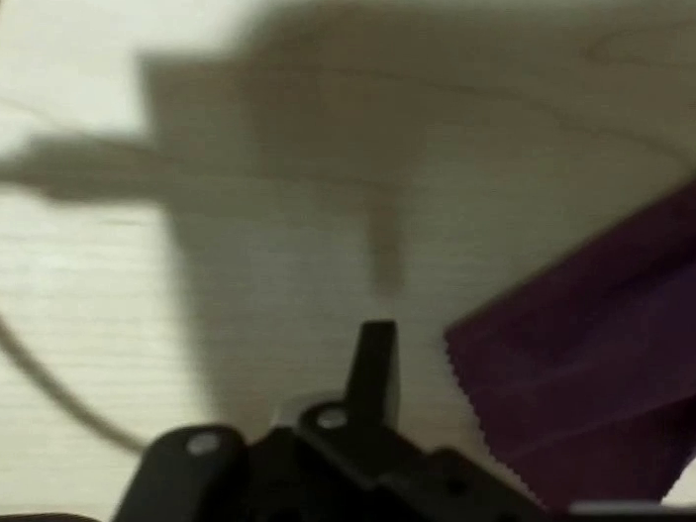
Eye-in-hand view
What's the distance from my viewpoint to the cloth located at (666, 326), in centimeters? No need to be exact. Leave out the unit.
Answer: 17
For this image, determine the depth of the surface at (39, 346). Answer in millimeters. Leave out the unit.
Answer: 184
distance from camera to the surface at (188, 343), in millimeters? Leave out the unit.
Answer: 182
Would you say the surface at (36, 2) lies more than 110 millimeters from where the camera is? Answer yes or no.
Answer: Yes
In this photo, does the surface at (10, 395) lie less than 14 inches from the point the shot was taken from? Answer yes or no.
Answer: Yes
